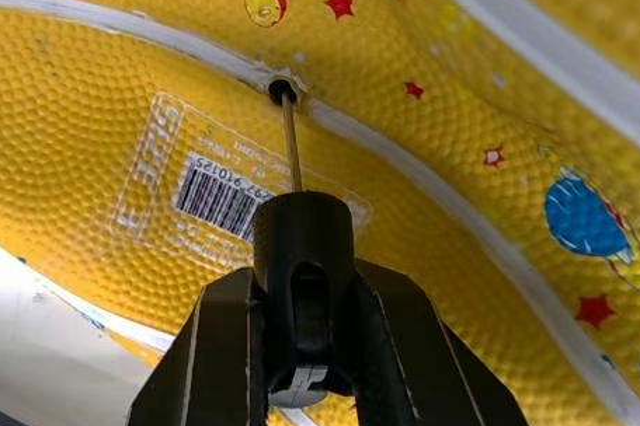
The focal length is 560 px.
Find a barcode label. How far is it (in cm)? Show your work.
Location: (215, 195)
Endpoints: (209, 222), (232, 172)
Size in pixels = √((232 − 209)² + (222 − 172)²) = 55 px
Actual size ≈ 1.2 cm
Depth = focal length × actual size ÷ size in pixels = 560 × 1.2 ÷ 55 = 12.2 cm
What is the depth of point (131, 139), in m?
0.116
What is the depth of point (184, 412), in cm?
6.5
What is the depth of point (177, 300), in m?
0.123
